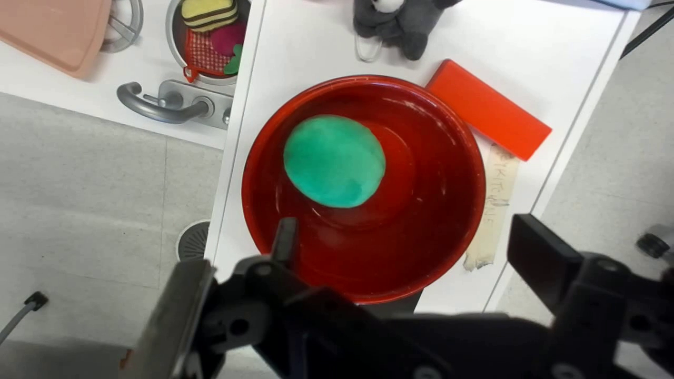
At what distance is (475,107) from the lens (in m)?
0.27

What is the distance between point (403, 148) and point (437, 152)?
0.099 ft

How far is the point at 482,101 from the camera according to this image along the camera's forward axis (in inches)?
10.66

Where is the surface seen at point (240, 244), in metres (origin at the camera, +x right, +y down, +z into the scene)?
(-0.080, 0.046, 0.324)

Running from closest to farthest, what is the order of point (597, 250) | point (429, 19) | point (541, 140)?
point (429, 19), point (541, 140), point (597, 250)

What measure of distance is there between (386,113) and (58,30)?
1.974 feet

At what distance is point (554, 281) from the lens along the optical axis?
0.13 m

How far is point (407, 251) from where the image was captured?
0.29m

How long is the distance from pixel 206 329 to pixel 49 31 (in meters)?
0.71

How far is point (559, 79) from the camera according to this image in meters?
0.28

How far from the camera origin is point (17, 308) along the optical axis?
1348 mm

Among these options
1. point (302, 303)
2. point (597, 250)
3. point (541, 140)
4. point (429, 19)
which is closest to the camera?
point (302, 303)

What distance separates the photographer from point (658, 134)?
3.725 feet

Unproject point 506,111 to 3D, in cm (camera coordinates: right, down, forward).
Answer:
(12.0, -5.5, 27.2)

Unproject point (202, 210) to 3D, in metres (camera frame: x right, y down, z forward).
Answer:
(-0.417, 0.065, 1.206)

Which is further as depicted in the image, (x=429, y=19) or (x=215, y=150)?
(x=215, y=150)

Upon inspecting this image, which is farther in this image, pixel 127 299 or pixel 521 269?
pixel 127 299

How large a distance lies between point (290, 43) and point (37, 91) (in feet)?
1.99

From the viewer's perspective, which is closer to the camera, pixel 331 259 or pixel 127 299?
pixel 331 259

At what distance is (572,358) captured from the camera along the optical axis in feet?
0.23

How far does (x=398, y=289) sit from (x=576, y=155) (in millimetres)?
1123

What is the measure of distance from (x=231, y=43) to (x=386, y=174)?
1.514ft

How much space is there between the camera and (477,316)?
97 millimetres
